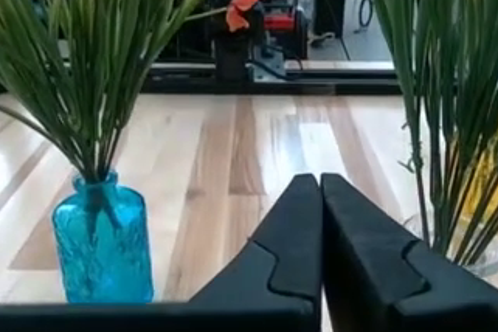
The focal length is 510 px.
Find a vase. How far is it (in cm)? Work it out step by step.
Location: (100, 217)
Opposite edges: (58, 245), (148, 235)
Size in the image = √((148 - 58)² + (245 - 235)²) = 91 px
Real size ≈ 6.0 cm
Distance = focal length · real size / size in the image = 510 · 6.0 / 91 = 33.6 cm
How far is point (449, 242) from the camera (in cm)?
25.5
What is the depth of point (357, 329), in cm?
7.4
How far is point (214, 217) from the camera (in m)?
0.477
